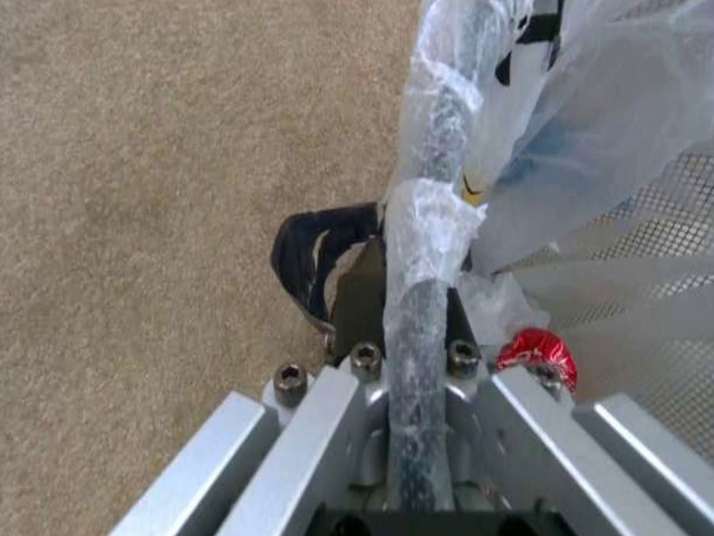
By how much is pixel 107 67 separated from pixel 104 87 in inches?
0.63

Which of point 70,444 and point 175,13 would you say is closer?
point 70,444

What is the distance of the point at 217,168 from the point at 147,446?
183 mm

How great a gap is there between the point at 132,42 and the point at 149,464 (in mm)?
283

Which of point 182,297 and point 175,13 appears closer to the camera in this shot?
point 182,297

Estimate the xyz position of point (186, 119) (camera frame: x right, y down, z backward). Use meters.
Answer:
(-0.157, -0.103, -0.344)

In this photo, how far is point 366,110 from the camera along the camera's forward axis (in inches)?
15.59

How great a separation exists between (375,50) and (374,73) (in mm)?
23

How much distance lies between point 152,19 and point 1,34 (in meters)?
0.120

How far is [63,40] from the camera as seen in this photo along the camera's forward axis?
32.9 cm

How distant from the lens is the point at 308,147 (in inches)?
14.59

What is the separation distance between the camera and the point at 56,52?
325 millimetres

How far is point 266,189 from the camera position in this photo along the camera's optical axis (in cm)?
35.1

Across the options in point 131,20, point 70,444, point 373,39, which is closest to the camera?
point 70,444

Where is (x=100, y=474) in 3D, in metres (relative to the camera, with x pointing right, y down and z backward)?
(-0.185, 0.111, -0.265)

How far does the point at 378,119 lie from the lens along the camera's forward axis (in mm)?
398

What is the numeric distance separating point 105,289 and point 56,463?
97 mm

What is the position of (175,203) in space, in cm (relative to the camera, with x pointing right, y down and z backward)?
(-15.8, -4.3, -32.6)

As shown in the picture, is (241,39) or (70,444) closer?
(70,444)

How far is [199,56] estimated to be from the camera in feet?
1.178

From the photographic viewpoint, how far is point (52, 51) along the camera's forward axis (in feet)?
1.066

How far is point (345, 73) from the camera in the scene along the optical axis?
398 mm

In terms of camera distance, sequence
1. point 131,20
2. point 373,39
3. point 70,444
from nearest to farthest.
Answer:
1. point 70,444
2. point 131,20
3. point 373,39
